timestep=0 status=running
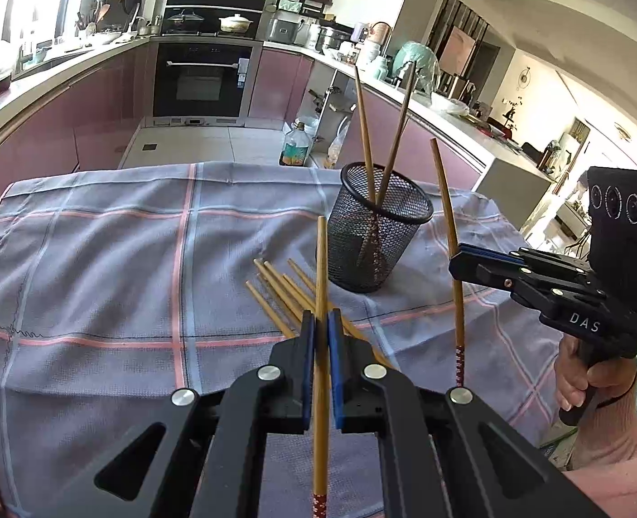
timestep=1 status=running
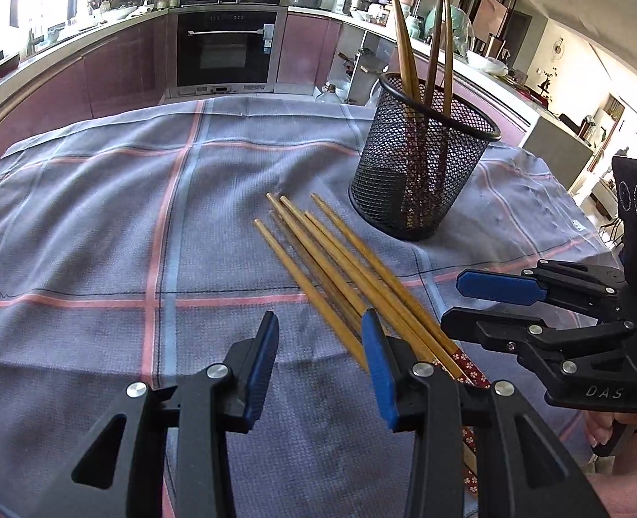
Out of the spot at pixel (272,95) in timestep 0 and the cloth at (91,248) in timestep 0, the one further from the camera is the spot at pixel (272,95) in timestep 0.
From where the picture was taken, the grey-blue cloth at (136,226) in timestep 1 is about fifteen centimetres away.
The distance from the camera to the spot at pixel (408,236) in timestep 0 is twenty-three centimetres.
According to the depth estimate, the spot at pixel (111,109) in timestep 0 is ninety-nine centimetres from the camera.
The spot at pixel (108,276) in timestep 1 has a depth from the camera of thirteen centimetres.
